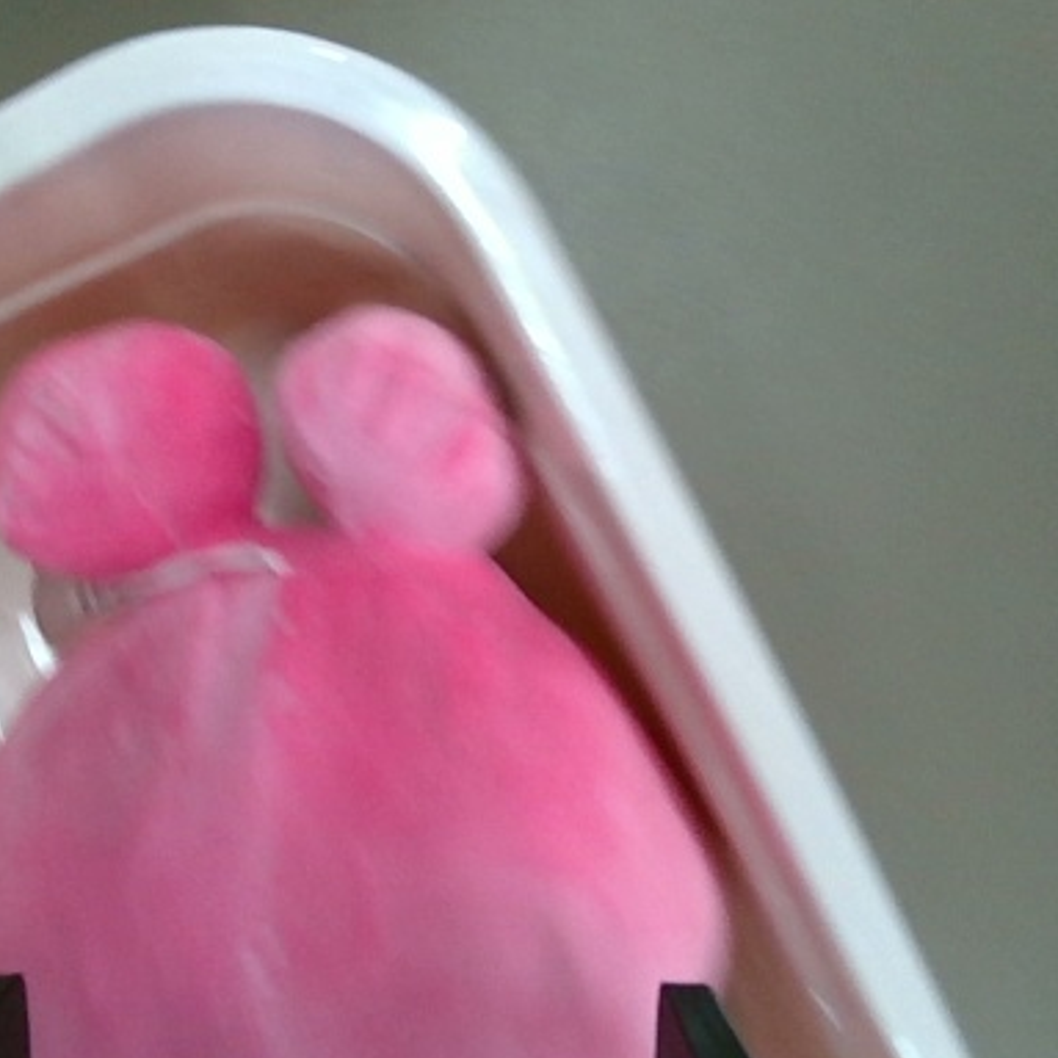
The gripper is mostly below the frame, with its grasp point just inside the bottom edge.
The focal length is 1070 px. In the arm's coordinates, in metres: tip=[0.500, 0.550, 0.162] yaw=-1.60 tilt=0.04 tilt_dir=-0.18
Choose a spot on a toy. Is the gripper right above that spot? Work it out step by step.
Toy: at (335, 863)
Spot straight below the gripper: (360, 953)
Gap right in the image ~ -0.004 m
Gap up in the image ~ 0.015 m
Image right, in the arm's axes = (cos(yaw), sin(yaw)) = (cos(-1.60), sin(-1.60)) = (-0.029, -1.000)
Image up, in the arm's axes = (-sin(yaw), cos(yaw)) = (1.000, -0.029)
Move = gap right * image right + gap up * image up = -0.004 * (-0.029, -1.000) + 0.015 * (1.000, -0.029) = (0.015, 0.004) m
Target = tip + move = (0.500, 0.550) + (0.015, 0.004) = (0.515, 0.554) m
Distance to move = sqrt(0.015**2 + 0.004**2) = 0.016 m
Lined up (within 0.02 m)? 0.016 < 0.02, so yes
